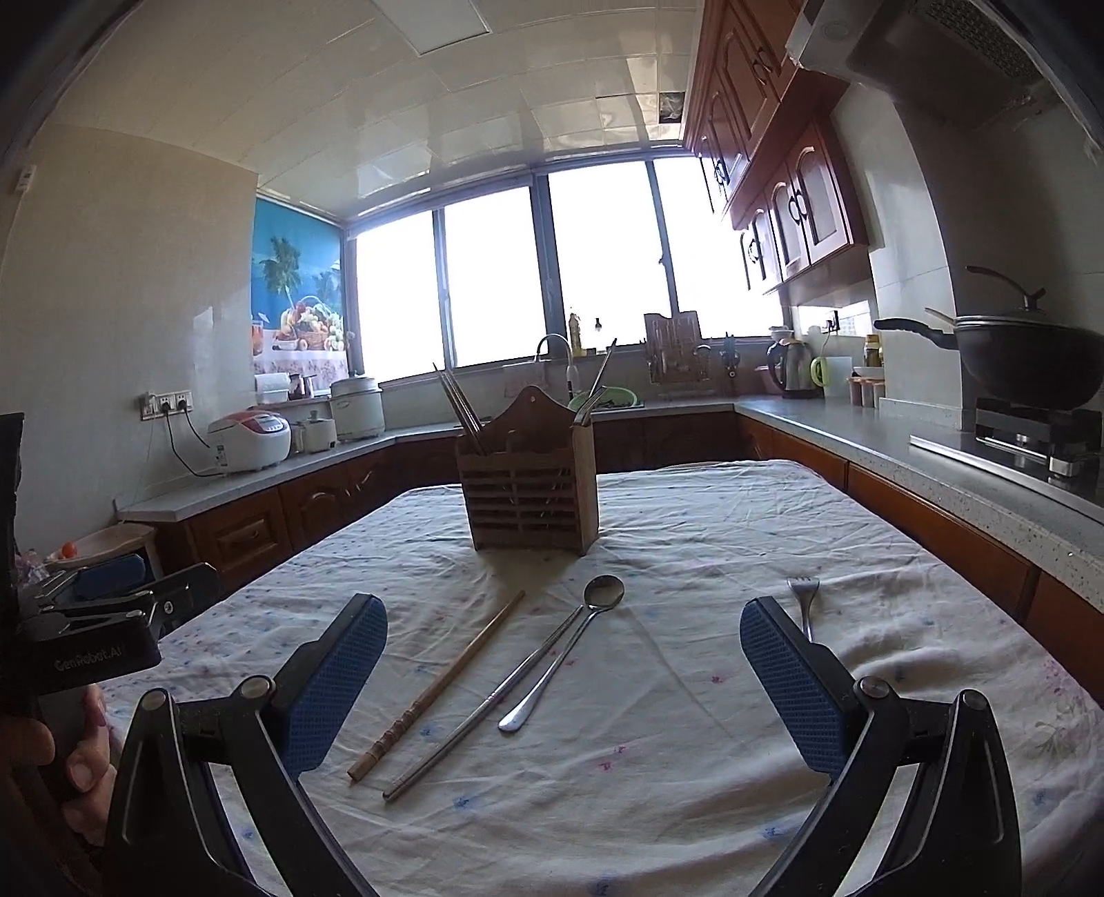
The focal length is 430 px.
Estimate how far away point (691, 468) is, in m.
0.775
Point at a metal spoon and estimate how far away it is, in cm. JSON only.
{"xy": [604, 593], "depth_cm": 35.0}
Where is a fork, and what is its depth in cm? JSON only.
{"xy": [802, 586], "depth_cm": 29.9}
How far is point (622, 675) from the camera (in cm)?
25.4
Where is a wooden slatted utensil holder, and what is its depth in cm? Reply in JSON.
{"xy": [530, 493], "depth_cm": 47.1}
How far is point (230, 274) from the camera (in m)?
1.344
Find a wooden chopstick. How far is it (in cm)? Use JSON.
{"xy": [373, 755], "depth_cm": 18.6}
